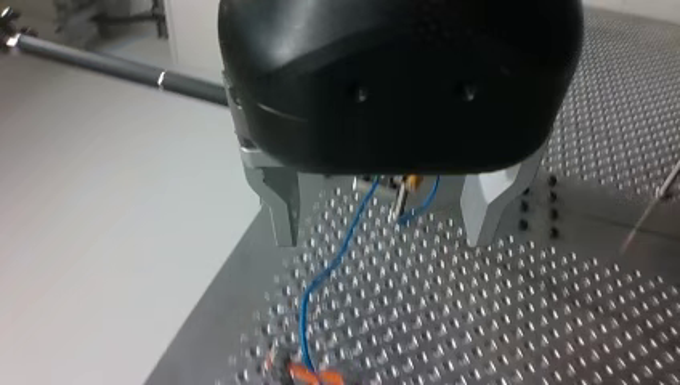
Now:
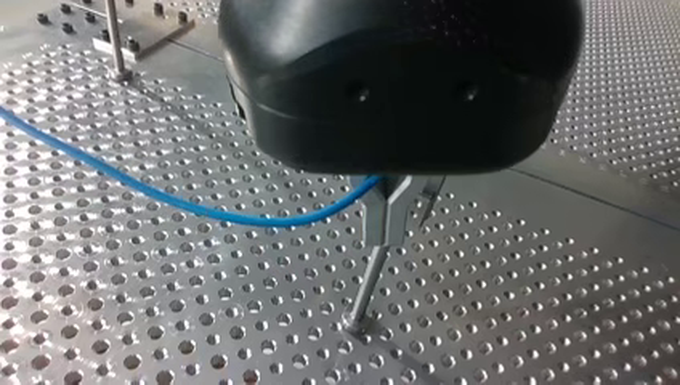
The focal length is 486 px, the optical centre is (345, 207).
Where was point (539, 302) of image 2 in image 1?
out of view
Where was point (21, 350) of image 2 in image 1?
out of view
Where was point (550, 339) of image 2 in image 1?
out of view
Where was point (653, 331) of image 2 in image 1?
out of view
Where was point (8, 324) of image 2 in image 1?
out of view
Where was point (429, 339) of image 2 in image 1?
out of view
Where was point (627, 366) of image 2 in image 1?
out of view
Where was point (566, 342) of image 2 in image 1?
out of view
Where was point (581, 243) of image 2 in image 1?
out of view
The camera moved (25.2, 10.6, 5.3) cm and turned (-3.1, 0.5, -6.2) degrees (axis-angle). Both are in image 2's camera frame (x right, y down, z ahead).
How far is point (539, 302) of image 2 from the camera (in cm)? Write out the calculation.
Match in image 1: out of view, so can't triangulate
Depth ≈ 34.4 cm
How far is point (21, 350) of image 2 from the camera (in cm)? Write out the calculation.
Match in image 1: out of view, so can't triangulate
Depth ≈ 25.5 cm
